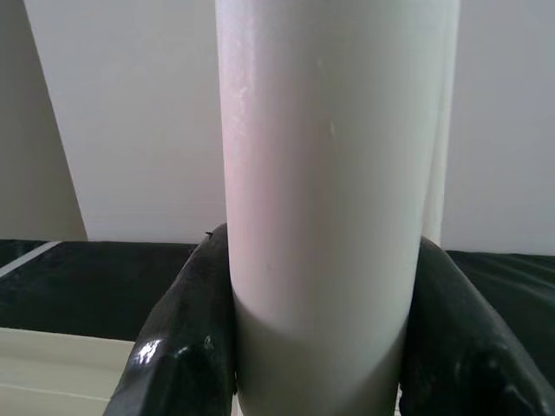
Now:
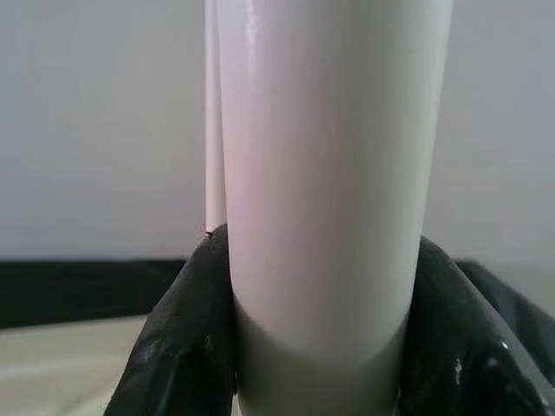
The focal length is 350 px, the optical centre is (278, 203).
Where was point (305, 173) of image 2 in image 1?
moved
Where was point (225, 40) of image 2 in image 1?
moved
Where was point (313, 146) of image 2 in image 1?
moved
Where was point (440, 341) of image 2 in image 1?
on the gripper
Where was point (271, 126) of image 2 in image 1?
moved
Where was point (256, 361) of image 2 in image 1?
on the gripper
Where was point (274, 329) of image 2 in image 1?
moved
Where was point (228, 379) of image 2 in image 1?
on the gripper
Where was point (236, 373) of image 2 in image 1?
on the gripper
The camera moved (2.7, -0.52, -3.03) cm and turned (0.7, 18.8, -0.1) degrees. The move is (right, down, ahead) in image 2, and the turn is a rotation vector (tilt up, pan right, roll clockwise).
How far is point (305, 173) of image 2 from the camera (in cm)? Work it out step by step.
In image 1: it moved, so can't triangulate
Depth by eye: about 5.5 cm
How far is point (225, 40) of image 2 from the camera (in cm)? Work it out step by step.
In image 1: it moved, so can't triangulate
Depth by eye: about 5.9 cm
